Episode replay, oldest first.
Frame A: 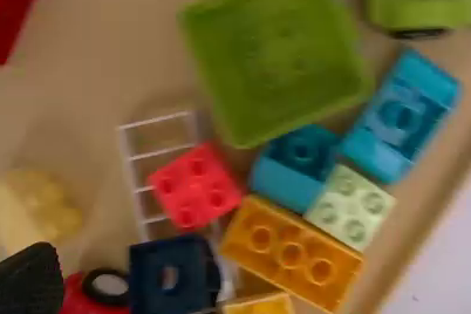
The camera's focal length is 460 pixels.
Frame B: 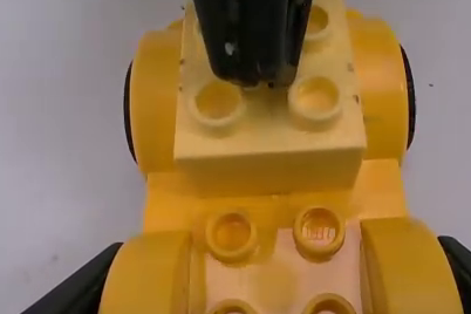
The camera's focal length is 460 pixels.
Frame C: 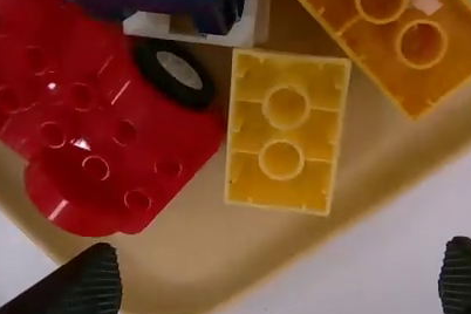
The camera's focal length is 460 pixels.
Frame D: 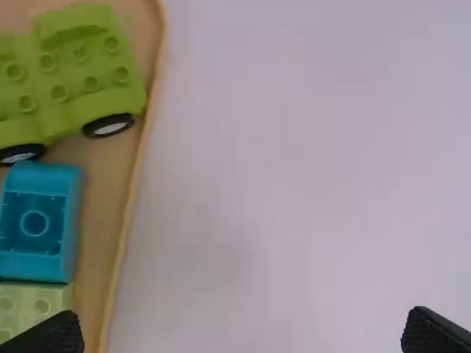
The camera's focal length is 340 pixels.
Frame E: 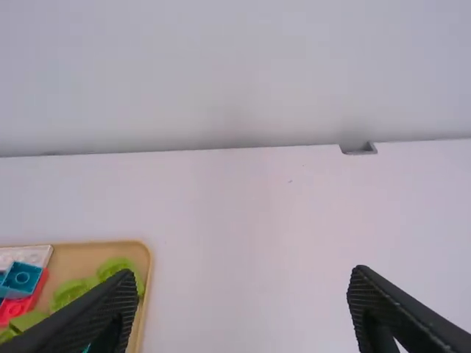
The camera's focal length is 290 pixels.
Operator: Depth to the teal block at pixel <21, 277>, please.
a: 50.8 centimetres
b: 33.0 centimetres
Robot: b
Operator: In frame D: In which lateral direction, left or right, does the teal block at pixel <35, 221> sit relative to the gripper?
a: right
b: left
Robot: b
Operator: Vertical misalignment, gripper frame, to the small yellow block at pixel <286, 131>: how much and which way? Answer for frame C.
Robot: 0.7 centimetres up.
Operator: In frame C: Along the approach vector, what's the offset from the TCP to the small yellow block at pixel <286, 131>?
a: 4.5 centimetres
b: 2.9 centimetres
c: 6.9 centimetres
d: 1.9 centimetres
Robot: a
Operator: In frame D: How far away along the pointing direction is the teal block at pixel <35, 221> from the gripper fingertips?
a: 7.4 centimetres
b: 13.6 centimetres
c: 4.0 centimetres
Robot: a
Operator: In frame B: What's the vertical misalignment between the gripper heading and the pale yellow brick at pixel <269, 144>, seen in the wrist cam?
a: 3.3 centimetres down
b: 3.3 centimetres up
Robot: b
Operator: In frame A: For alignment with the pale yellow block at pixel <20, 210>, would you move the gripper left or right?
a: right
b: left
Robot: b
